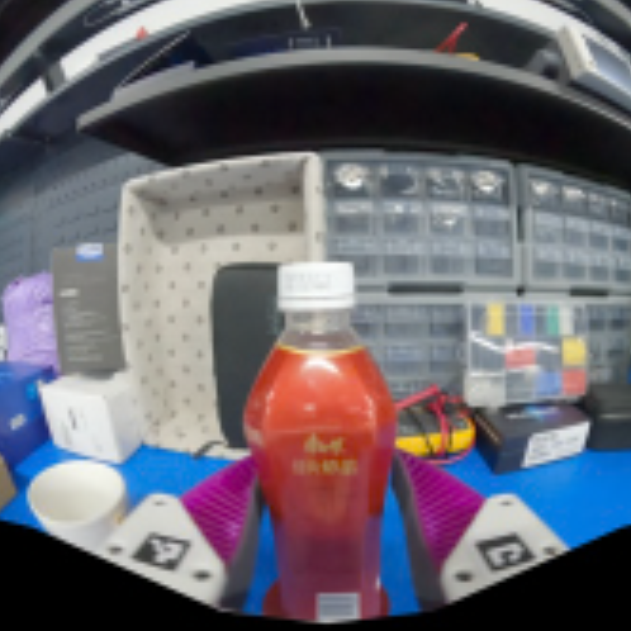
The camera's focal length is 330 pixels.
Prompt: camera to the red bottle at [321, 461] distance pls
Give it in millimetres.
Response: 96 mm.

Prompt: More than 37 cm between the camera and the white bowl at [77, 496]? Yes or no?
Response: No.

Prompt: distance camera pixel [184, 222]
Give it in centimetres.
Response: 42.7 cm.

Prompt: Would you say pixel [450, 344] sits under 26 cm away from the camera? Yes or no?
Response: No.

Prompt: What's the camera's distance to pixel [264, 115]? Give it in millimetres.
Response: 399 mm.

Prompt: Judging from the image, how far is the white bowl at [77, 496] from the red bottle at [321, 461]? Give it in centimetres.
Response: 23.9 cm.

